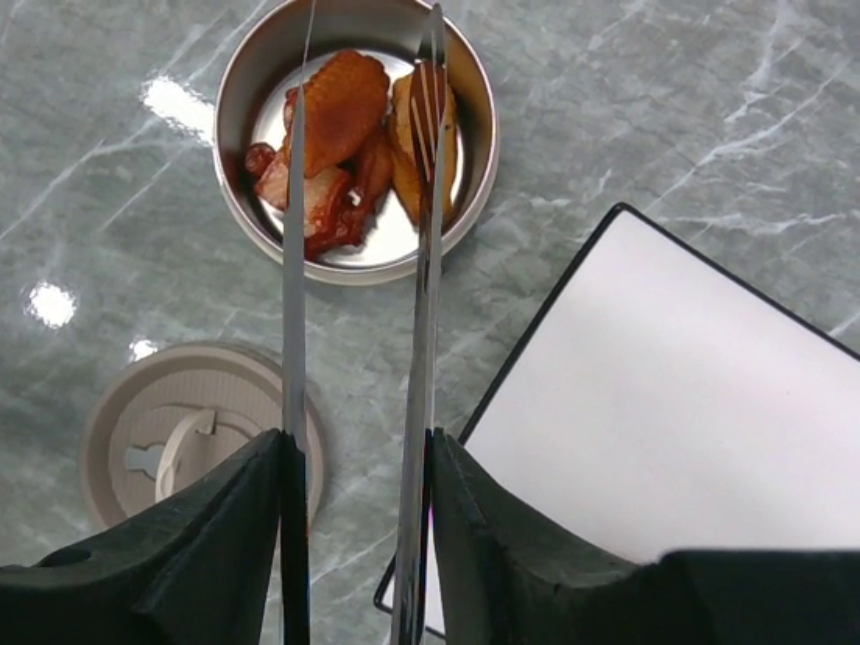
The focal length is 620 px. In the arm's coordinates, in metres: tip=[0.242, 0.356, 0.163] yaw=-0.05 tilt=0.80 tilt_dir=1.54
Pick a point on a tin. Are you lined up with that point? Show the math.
Tin: at (236, 92)
Spot straight below the gripper: (373, 384)
Error right in the picture ~ -0.054 m
Error up in the picture ~ 0.122 m
Picture right, in the arm's axes = (cos(yaw), sin(yaw)) = (cos(-0.05), sin(-0.05)) = (0.999, -0.050)
Picture up, in the arm's axes = (-sin(yaw), cos(yaw)) = (0.050, 0.999)
Move = error right * picture right + error up * picture up = -0.054 * (0.999, -0.050) + 0.122 * (0.050, 0.999) = (-0.048, 0.125) m
New position = tip + move = (0.242, 0.356) + (-0.048, 0.125) = (0.194, 0.481) m
Distance to move = sqrt((-0.048)**2 + 0.125**2) = 0.134 m
Lined up (within 0.02 m)? 0.134 >= 0.02, so no
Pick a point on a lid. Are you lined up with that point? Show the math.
Lid: at (164, 452)
Spot straight below the gripper: (373, 384)
Error right in the picture ~ -0.087 m
Error up in the picture ~ -0.024 m
Picture right, in the arm's axes = (cos(yaw), sin(yaw)) = (cos(-0.05), sin(-0.05)) = (0.999, -0.050)
Picture up, in the arm's axes = (-sin(yaw), cos(yaw)) = (0.050, 0.999)
Move = error right * picture right + error up * picture up = -0.087 * (0.999, -0.050) + (-0.024) * (0.050, 0.999) = (-0.088, -0.020) m
New position = tip + move = (0.242, 0.356) + (-0.088, -0.020) = (0.154, 0.336) m
Distance to move = sqrt((-0.088)**2 + (-0.020)**2) = 0.090 m
Lined up (within 0.02 m)? 0.090 >= 0.02, so no
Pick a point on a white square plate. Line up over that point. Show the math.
White square plate: at (662, 405)
Spot straight below the gripper: (373, 384)
Error right in the picture ~ 0.137 m
Error up in the picture ~ -0.008 m
Picture right, in the arm's axes = (cos(yaw), sin(yaw)) = (cos(-0.05), sin(-0.05)) = (0.999, -0.050)
Picture up, in the arm's axes = (-sin(yaw), cos(yaw)) = (0.050, 0.999)
Move = error right * picture right + error up * picture up = 0.137 * (0.999, -0.050) + (-0.008) * (0.050, 0.999) = (0.136, -0.015) m
New position = tip + move = (0.242, 0.356) + (0.136, -0.015) = (0.378, 0.341) m
Distance to move = sqrt(0.136**2 + (-0.015)**2) = 0.137 m
Lined up to begin with (within 0.02 m)? 0.137 >= 0.02, so no
